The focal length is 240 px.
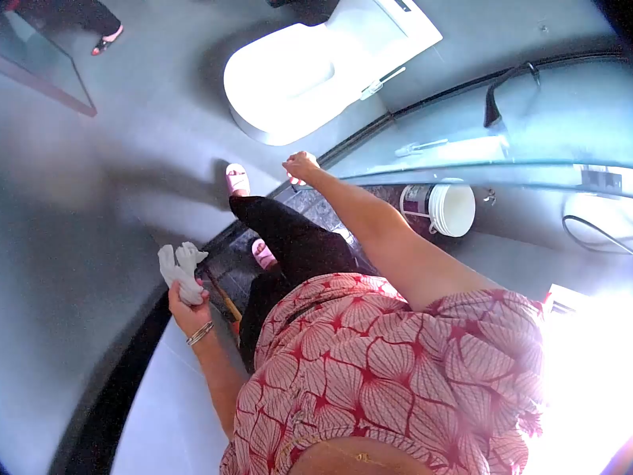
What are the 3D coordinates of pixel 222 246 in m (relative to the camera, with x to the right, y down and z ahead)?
(-0.469, 0.046, 1.157)

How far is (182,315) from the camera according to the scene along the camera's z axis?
0.376 metres

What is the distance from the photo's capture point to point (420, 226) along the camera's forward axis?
1.286m

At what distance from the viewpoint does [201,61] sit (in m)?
0.873

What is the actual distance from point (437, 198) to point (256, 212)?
0.867m

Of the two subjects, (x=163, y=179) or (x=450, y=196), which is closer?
(x=163, y=179)

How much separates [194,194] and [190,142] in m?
0.257

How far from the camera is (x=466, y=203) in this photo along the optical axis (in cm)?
108.0

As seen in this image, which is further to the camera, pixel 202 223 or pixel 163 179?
pixel 202 223

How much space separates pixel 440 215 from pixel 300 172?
2.867 ft

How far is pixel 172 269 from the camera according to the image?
418 millimetres

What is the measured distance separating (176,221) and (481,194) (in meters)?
1.527

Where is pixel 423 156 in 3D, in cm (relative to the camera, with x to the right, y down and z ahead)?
(54.8, -40.8, 110.8)

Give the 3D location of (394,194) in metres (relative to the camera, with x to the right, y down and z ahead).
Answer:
(0.478, -0.262, 1.431)

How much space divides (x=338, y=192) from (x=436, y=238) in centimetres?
110.2

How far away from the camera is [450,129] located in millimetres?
990

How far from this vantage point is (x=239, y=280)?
44.51 inches

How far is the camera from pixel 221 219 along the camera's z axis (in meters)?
1.125

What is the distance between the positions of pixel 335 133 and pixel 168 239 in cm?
101.5

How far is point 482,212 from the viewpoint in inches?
41.28
